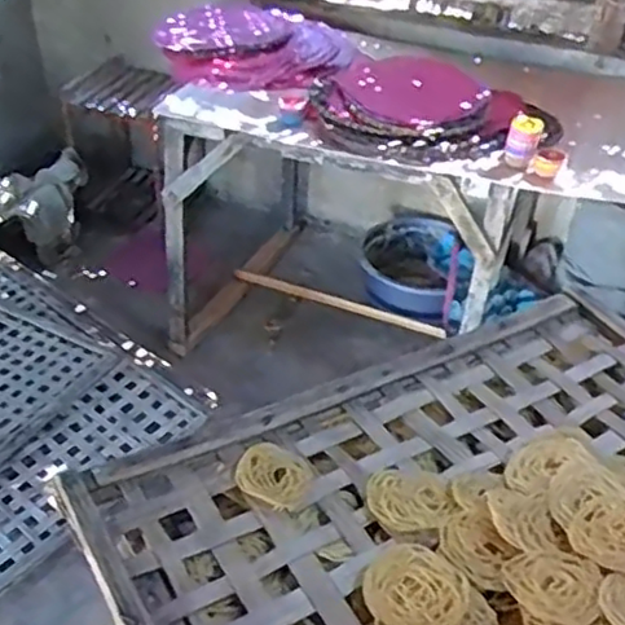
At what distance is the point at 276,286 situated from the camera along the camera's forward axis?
223.0cm

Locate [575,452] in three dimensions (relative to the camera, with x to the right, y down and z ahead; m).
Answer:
(0.208, 0.111, 0.620)

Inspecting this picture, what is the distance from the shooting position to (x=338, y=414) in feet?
2.204

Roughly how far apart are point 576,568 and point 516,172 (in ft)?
3.712

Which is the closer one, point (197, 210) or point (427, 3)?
point (427, 3)

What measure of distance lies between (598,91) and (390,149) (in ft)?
2.131

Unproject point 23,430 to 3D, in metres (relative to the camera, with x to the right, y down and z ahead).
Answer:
(-0.537, 0.219, 1.406)

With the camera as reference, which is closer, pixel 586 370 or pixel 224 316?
pixel 586 370

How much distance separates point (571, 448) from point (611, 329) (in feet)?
0.717

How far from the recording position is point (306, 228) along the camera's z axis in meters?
2.519

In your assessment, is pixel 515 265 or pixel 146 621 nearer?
pixel 146 621

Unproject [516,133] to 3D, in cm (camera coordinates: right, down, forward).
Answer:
(39.1, -34.1, 152.3)

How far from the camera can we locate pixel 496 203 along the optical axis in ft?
5.184

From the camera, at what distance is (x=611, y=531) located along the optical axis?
0.551 meters

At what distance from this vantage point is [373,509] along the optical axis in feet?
1.926

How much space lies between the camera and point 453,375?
728 mm

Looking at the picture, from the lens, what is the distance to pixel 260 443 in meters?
0.612

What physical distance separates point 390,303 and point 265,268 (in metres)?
0.460

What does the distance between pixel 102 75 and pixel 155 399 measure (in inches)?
43.27

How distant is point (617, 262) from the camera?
2.195 metres

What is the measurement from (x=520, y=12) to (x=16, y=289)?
144.9 centimetres

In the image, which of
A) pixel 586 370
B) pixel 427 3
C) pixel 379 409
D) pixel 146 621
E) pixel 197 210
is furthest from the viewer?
pixel 197 210

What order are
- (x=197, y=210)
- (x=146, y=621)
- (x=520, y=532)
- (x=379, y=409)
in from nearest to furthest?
(x=146, y=621)
(x=520, y=532)
(x=379, y=409)
(x=197, y=210)
